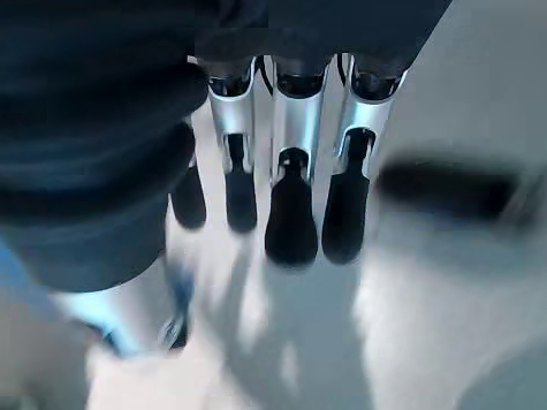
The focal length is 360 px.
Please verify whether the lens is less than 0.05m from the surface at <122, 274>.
no
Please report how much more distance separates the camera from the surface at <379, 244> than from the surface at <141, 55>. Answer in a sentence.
It's 0.395m deeper.
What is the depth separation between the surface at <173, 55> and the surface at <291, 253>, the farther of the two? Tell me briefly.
0.070m farther.
